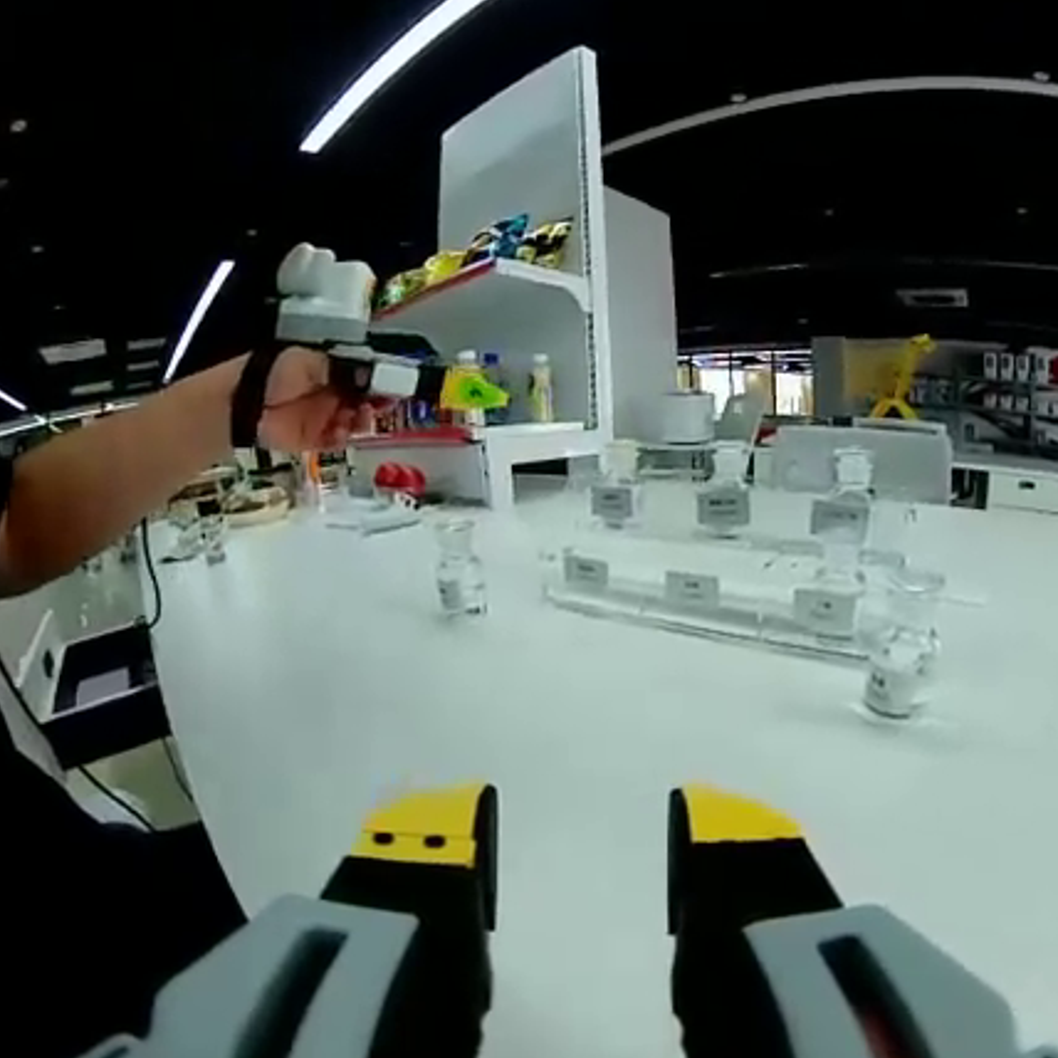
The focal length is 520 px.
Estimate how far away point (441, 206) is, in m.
1.52
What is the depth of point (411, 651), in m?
0.41
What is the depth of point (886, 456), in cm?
105.1
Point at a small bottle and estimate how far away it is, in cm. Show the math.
Position in the image: (461, 587)
Endpoints: (459, 517), (462, 613)
Apparent span = sqrt((462 - 459)^2 + (613 - 517)^2) = 96 px
Actual span: about 9.0 cm
Distance from the camera = focal length * actual span / apparent span = 520 * 9.0 / 96 = 48.8 cm
